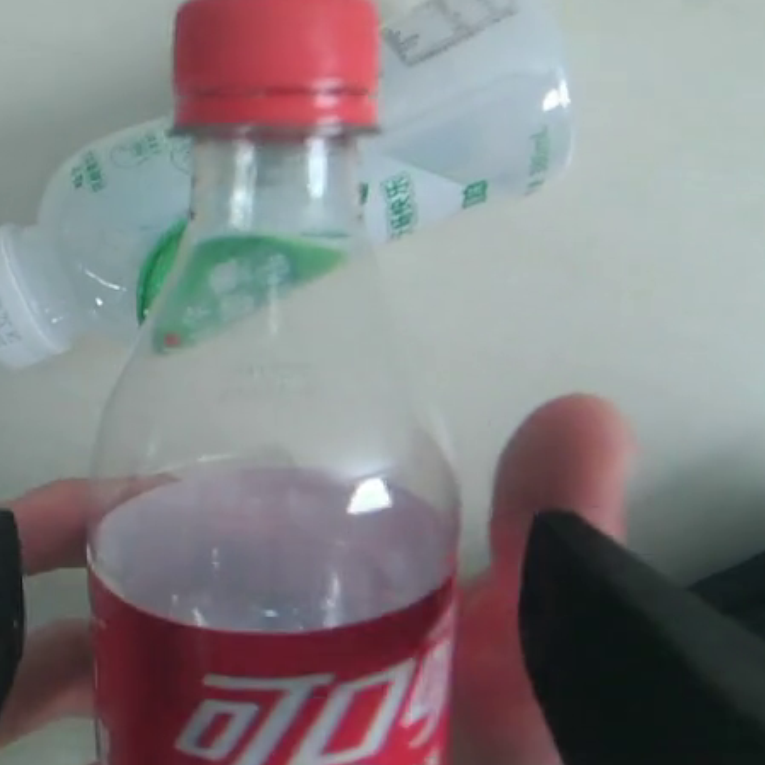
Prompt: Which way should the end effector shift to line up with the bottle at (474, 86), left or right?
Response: Right.

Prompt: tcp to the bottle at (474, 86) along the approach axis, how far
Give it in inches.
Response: ~5.0 inches.

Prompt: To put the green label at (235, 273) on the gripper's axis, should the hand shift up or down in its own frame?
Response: Up.

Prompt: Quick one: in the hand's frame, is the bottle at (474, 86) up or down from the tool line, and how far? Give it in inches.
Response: Up 2.3 inches.

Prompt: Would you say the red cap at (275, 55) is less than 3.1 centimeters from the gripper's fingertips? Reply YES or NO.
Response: NO.

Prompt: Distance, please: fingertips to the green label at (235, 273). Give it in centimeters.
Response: ~4.3 centimeters.

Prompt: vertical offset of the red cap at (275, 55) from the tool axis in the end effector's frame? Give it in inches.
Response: Up 2.8 inches.

